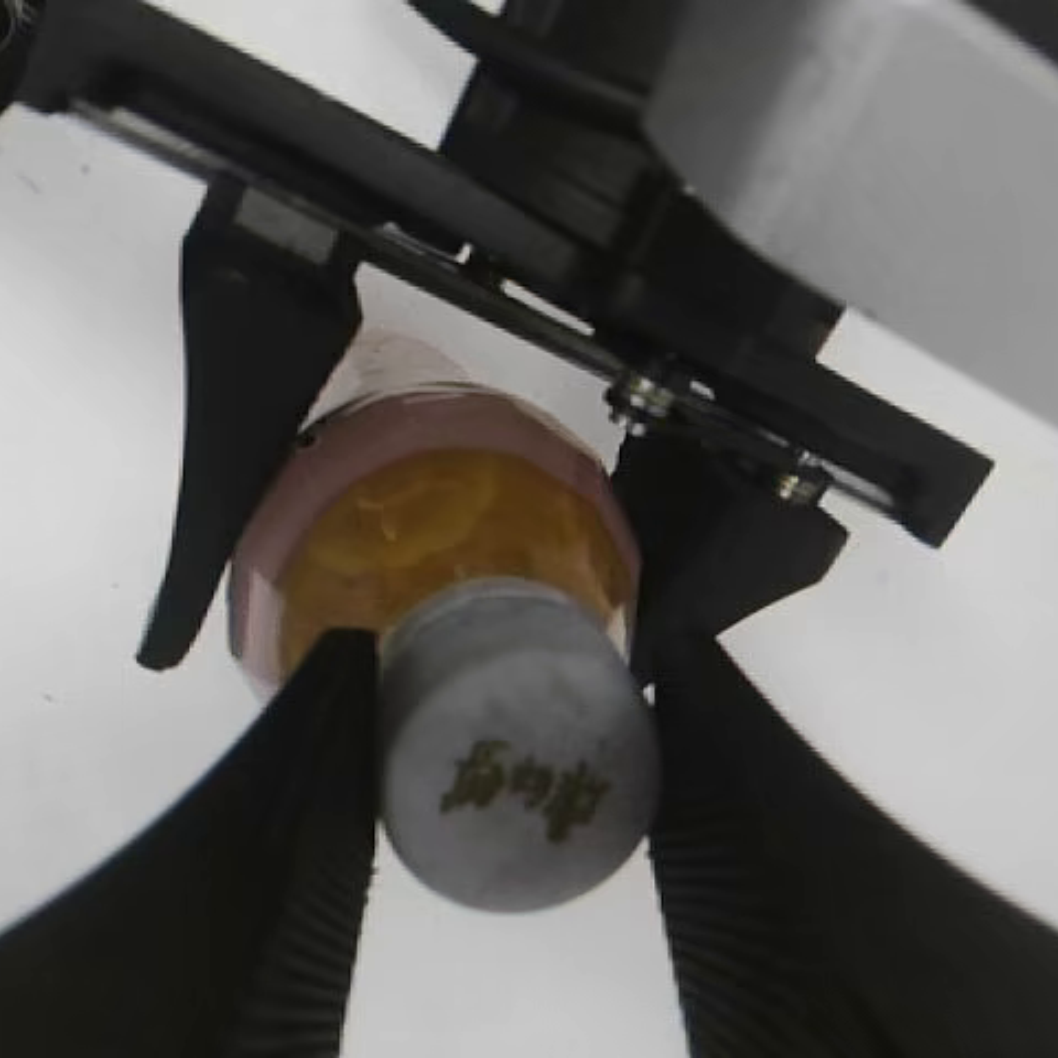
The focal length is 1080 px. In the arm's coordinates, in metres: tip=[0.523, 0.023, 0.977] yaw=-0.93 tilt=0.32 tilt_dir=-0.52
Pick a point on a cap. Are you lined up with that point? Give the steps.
Cap: at (519, 772)
Spot straight below the gripper: (519, 716)
Error right in the picture ≈ -0.004 m
Error up in the picture ≈ 0.002 m
Picture right, in the arm's axes = (cos(yaw), sin(yaw)) = (cos(-0.93), sin(-0.93)) = (0.598, -0.802)
Picture up, in the arm's axes = (-sin(yaw), cos(yaw)) = (0.802, 0.598)
Move = error right × picture right + error up × picture up = -0.004 × (0.598, -0.802) + 0.002 × (0.802, 0.598) = (-0.001, 0.004) m
Goal = tip + move = (0.523, 0.023) + (-0.001, 0.004) = (0.522, 0.027) m
Distance to move = √((-0.001)² + 0.004²) = 0.004 m
Lined up (within 0.02 m)? 0.004 < 0.02, so yes
